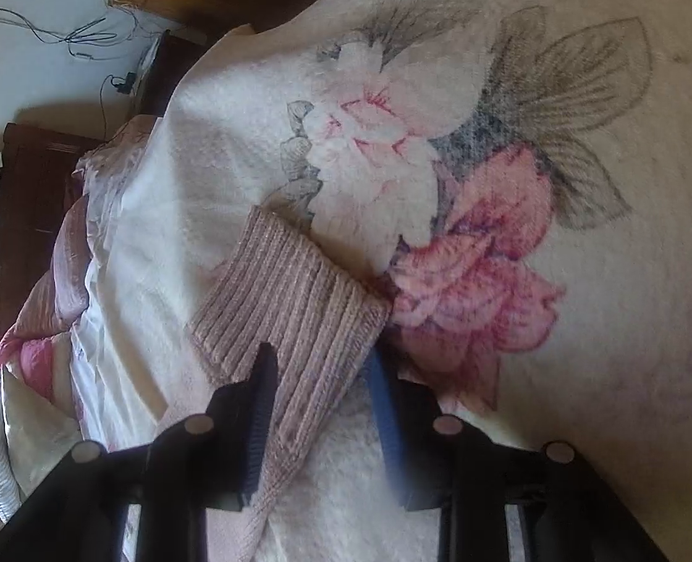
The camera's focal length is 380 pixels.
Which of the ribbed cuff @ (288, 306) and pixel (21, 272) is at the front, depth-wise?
ribbed cuff @ (288, 306)
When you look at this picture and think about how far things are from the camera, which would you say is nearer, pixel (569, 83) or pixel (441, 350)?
pixel (569, 83)
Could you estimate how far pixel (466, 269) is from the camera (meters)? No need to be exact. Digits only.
0.11
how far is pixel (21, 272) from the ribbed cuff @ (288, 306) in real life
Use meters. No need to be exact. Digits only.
1.80
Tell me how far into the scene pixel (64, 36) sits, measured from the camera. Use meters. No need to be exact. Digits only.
1.15
